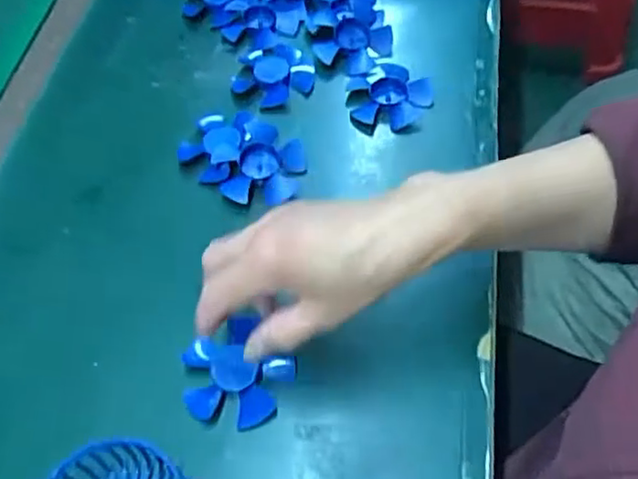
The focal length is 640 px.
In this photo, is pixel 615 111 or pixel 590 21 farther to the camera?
pixel 590 21

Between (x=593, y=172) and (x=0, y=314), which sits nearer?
(x=593, y=172)

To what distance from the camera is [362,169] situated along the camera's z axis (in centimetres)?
50.8

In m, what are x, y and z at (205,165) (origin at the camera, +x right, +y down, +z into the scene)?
(-0.090, -0.058, 0.506)

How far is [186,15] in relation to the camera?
0.618m

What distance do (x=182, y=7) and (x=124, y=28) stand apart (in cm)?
6.2

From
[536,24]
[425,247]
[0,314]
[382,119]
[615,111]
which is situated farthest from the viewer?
[536,24]

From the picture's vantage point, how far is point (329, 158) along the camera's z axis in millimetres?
512

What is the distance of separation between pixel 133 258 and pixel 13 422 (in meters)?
0.138

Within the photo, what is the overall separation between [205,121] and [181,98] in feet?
0.158

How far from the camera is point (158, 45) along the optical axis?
0.596 meters

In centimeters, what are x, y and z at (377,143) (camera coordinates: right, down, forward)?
(4.8, -7.9, 52.4)

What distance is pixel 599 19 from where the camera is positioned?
1611 millimetres

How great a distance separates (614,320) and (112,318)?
0.664 metres

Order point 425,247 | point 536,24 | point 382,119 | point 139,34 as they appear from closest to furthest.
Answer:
point 425,247, point 382,119, point 139,34, point 536,24

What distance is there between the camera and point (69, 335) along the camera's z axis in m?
0.447

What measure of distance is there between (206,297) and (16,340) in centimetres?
17.1

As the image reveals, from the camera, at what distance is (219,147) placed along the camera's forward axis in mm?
506

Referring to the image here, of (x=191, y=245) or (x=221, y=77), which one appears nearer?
(x=191, y=245)

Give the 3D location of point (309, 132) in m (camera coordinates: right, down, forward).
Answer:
(-0.008, -0.088, 0.525)

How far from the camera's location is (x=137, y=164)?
520 millimetres

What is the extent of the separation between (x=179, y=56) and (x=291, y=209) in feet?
0.978

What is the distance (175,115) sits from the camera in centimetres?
55.2
